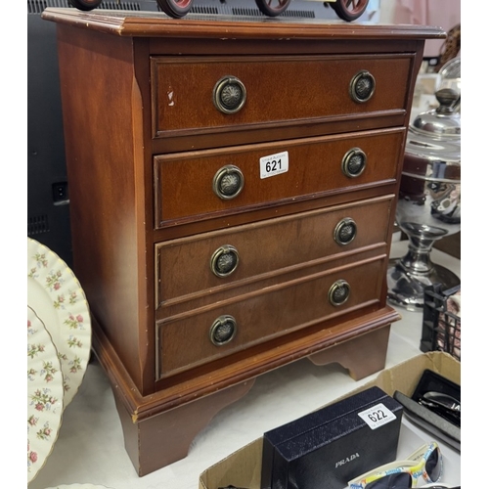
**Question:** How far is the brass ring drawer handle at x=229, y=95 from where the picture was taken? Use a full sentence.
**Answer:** The depth of the brass ring drawer handle at x=229, y=95 is 95.9cm.

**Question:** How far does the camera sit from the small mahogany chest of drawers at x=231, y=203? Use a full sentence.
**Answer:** The distance between the camera and the small mahogany chest of drawers at x=231, y=203 comes out to 101.5cm.

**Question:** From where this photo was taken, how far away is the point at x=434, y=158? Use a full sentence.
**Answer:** The point at x=434, y=158 appears at a camera distance of 136.0cm.

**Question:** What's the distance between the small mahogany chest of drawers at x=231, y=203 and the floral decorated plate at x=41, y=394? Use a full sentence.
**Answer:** From the small mahogany chest of drawers at x=231, y=203 to the floral decorated plate at x=41, y=394 it is 32.6cm.

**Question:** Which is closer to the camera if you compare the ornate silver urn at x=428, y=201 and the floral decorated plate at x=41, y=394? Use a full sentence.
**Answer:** Checking the ornate silver urn at x=428, y=201 against the floral decorated plate at x=41, y=394, the one with less depth is the floral decorated plate.

